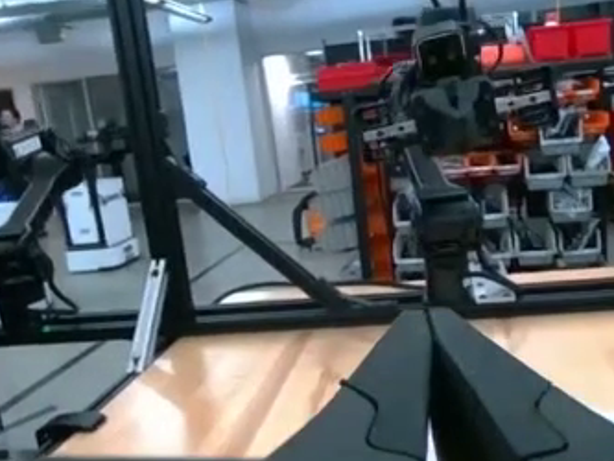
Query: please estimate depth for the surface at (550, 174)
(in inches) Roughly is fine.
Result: The depth is 85 inches.
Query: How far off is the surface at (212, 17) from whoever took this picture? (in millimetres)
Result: It's 5085 millimetres away.
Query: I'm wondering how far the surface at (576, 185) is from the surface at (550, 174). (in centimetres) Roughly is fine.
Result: It's about 10 centimetres.
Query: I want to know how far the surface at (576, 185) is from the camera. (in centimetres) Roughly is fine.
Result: Roughly 212 centimetres from the viewpoint.
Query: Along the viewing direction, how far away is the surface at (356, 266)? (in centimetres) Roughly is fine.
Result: The camera is 302 centimetres from the surface at (356, 266).
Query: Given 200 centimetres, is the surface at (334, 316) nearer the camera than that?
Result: yes
